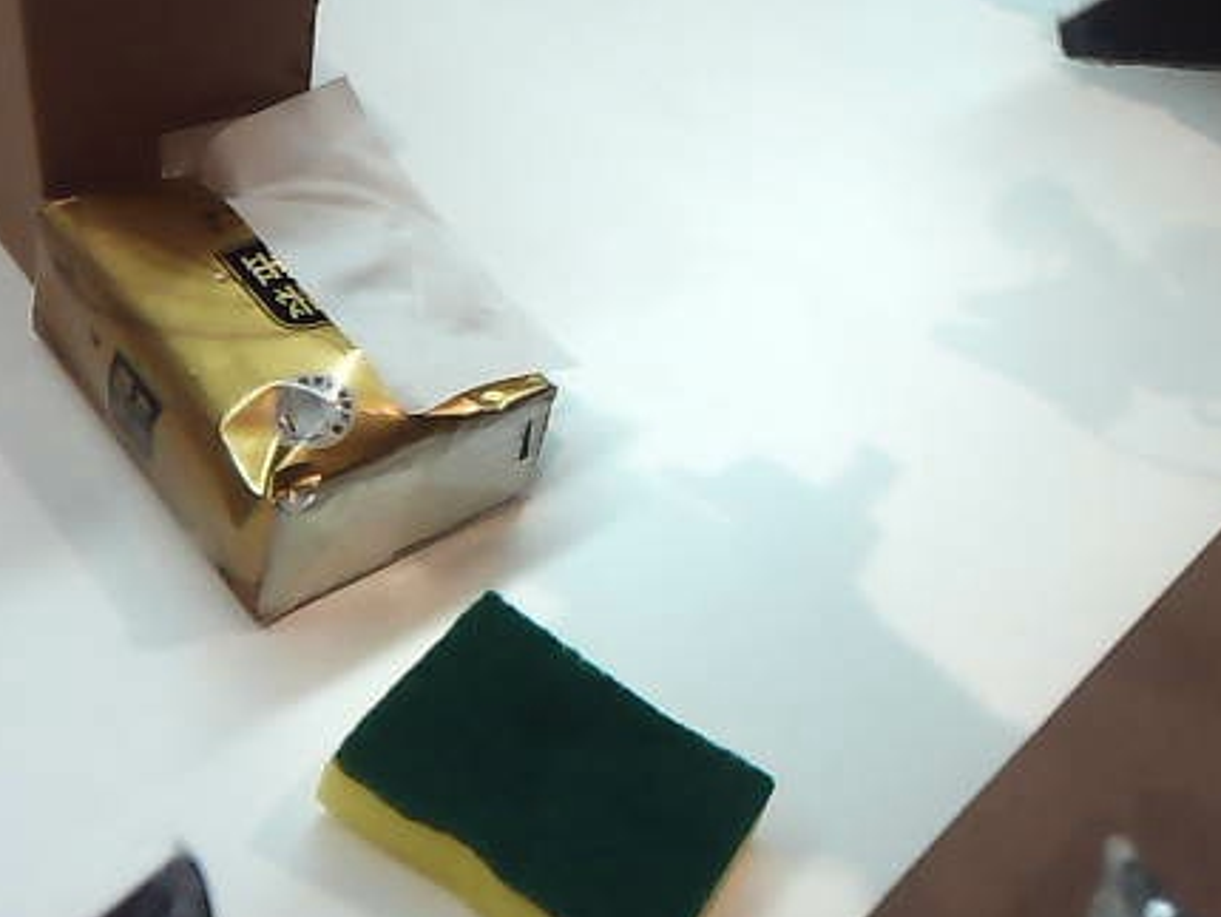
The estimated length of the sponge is 10.0 cm.
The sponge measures 6.9 cm across.
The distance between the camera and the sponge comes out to 34.4 cm.
